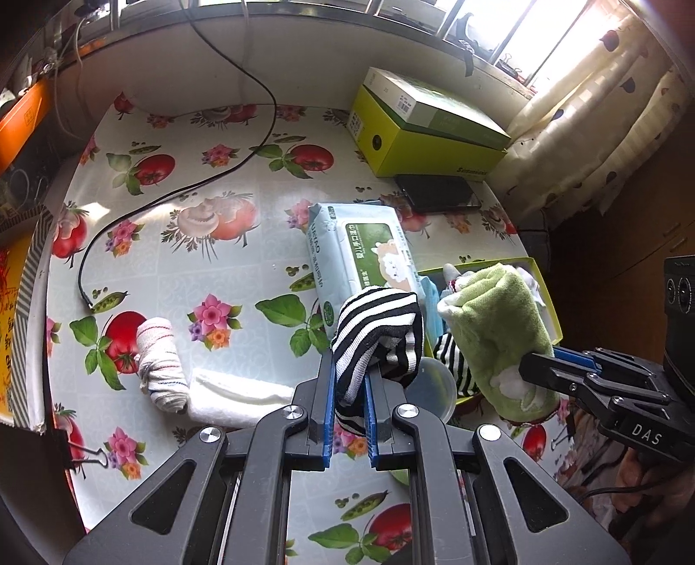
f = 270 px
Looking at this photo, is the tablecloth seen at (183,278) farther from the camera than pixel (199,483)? yep
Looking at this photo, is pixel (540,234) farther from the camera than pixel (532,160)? yep
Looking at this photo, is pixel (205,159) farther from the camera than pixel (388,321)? yep
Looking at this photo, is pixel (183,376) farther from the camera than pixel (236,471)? yep
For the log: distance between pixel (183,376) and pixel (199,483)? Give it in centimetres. 19.3 cm
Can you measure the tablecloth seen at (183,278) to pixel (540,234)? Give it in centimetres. 96.9 cm
